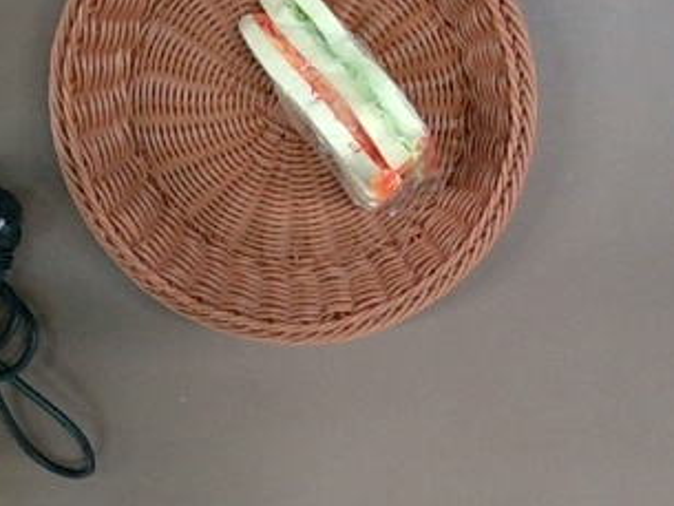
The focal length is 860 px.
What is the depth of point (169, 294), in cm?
55.1
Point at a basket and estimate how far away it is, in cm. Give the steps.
Position in the image: (155, 153)
Edges: (49, 98), (535, 98)
Size in pixels = 535 - 49 = 486 px
Real size ≈ 29.0 cm
Distance from the camera = focal length * real size / size in pixels = 860 * 29.0 / 486 = 51.3 cm
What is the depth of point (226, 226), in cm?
57.9
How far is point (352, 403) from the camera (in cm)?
63.4
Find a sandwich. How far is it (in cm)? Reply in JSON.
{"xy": [334, 96], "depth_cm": 47.1}
